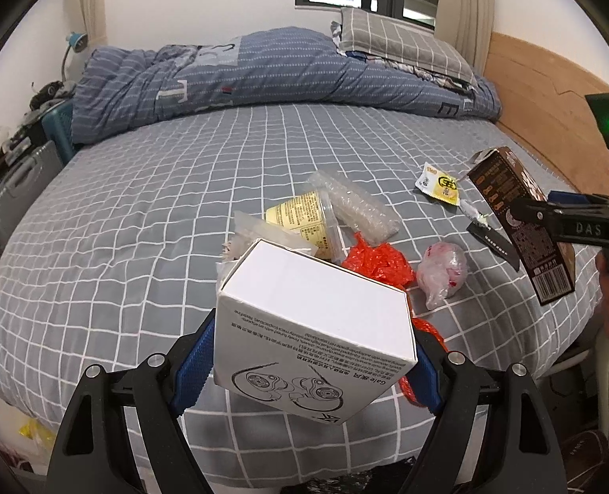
Distance of the spot at pixel (441,169) from the lens, in mm? No need to be exact. Answer in a sentence.
The spot at pixel (441,169) appears at a camera distance of 481 millimetres.

Give me the depth of the spot at pixel (250,426). Answer in mm. No need to be exact. Answer in a sentence.
The spot at pixel (250,426) is at a depth of 163 millimetres.

From where the camera stands, is the spot at pixel (129,226) or the spot at pixel (127,288) closer? Answer in a sentence.
Comparing how far the spot at pixel (129,226) and the spot at pixel (127,288) are from the camera, the nearer is the spot at pixel (127,288).

The spot at pixel (374,135) — depth, in mm? No need to be exact. Answer in a sentence.
The distance from the camera to the spot at pixel (374,135) is 595 millimetres.

Find out if the spot at pixel (420,272) is farther than 500 millimetres from the camera
(yes/no)
No

What's the z-distance of the spot at pixel (496,238) from the camera, in mm? No need to be exact. Answer in a sentence.
Looking through the camera, the spot at pixel (496,238) is about 322 millimetres away.

Using depth, how far is the spot at pixel (441,169) from the spot at pixel (250,426), in mm? No need to be exact. Answer in a sentence.
The Euclidean distance from the spot at pixel (441,169) to the spot at pixel (250,426) measures 587 millimetres.

